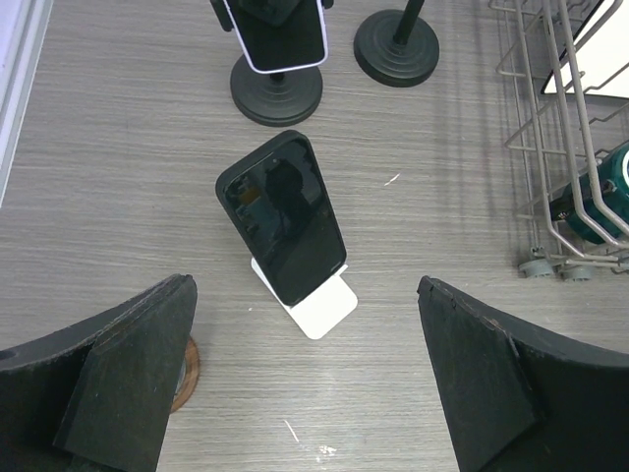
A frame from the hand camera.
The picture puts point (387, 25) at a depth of 493 millimeters.
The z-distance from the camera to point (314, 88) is 462 millimeters.
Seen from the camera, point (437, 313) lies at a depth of 129 millimeters.
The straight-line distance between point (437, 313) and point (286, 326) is 286 millimeters.
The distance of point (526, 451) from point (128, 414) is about 91 millimeters.
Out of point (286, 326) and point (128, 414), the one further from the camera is point (286, 326).
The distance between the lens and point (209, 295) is 399 millimeters.
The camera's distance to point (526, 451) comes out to 78 millimeters.
